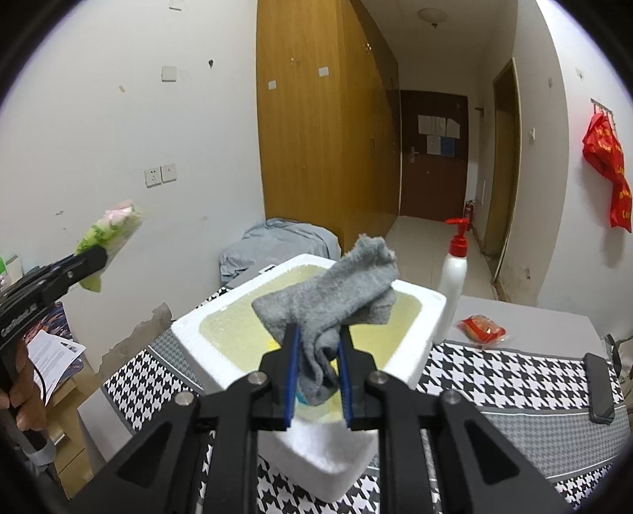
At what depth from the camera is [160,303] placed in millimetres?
1023

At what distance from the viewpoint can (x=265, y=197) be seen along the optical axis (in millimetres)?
1618

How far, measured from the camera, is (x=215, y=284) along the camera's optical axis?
1360 millimetres

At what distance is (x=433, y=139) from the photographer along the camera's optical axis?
292.0cm

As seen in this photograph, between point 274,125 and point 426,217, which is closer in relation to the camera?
point 274,125

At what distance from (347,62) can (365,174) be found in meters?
0.88

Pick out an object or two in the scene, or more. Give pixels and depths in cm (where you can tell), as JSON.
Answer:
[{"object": "houndstooth cloth", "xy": [495, 380], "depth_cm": 26.1}, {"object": "foam box", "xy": [419, 348], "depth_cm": 14.6}, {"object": "dark phone", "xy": [599, 388]}, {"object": "grey sock", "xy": [336, 301], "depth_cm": 12.3}, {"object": "red snack packet", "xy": [483, 327], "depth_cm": 33.4}]

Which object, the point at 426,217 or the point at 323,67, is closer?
the point at 323,67

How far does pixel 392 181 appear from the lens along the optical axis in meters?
2.85

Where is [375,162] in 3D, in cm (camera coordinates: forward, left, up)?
(193.7, -51.0, 93.1)

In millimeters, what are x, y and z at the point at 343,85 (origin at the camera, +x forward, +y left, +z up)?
(1100, -156, 1064)

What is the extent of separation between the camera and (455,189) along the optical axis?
3.10 meters

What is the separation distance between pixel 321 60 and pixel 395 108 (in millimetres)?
2115

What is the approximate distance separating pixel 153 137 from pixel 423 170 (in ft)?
11.45

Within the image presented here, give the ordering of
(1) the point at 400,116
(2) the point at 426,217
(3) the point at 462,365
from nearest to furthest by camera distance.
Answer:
(3) the point at 462,365 < (1) the point at 400,116 < (2) the point at 426,217

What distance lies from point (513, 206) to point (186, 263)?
2349 millimetres

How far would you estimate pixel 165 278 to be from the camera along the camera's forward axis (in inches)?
40.87

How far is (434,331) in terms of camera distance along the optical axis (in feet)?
0.55
